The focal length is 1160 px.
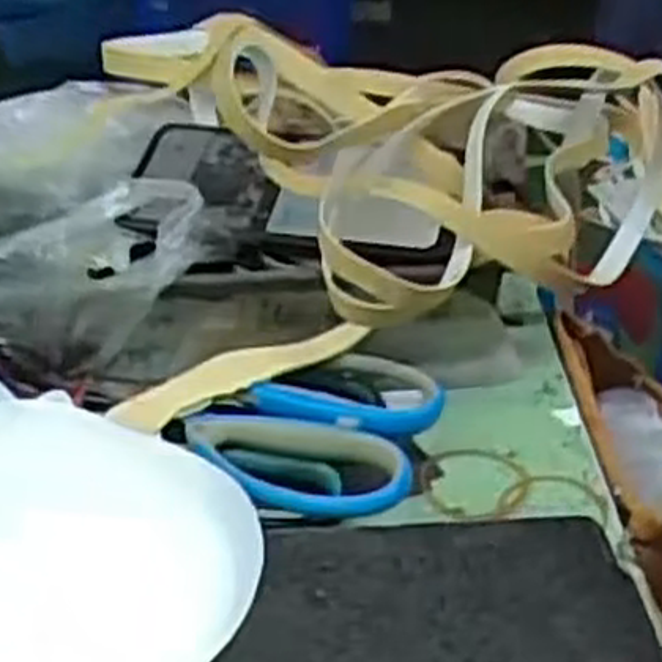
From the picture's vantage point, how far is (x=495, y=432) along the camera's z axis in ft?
1.655

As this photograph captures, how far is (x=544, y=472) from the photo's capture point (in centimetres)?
48.4

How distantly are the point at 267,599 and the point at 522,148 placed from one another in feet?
1.094

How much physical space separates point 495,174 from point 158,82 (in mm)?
184

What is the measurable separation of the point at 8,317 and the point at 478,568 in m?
0.216

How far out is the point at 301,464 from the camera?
1.529ft

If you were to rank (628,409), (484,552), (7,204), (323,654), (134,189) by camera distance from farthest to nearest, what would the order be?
(628,409)
(7,204)
(134,189)
(484,552)
(323,654)

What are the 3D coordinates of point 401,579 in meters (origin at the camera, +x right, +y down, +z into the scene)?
(0.024, 0.085, 0.393)

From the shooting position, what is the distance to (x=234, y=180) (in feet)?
1.846

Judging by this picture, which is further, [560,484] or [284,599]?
[560,484]

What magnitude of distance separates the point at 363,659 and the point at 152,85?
0.323 m

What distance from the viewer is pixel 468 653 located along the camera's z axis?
366 millimetres

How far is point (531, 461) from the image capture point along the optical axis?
1.610ft

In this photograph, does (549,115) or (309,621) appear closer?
(309,621)

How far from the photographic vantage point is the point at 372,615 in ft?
1.245

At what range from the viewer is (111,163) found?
580 millimetres

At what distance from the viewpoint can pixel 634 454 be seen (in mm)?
583

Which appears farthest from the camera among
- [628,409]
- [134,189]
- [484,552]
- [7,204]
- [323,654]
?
[628,409]

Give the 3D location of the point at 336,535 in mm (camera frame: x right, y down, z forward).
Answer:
(2, 73, 413)

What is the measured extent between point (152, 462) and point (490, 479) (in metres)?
0.144

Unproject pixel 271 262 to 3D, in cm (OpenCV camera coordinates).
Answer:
(-2.7, -3.1, 53.4)

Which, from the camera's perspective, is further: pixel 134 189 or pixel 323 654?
pixel 134 189

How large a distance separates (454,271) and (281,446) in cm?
10.8
